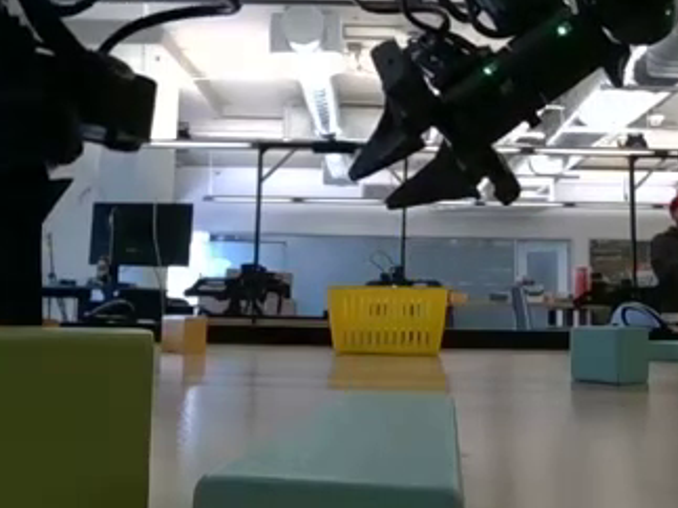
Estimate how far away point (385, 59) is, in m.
0.485
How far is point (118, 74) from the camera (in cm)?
32.6
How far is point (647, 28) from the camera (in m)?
0.491
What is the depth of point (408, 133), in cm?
50.1
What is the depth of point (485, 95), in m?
0.511
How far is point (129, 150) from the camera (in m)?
0.370
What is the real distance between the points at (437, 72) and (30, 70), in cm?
32.6
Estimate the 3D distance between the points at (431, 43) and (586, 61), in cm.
12.3
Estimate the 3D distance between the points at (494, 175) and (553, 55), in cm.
13.4
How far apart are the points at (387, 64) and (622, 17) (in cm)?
16.8
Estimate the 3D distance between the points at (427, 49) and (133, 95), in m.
0.277
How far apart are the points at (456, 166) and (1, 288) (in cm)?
37.3
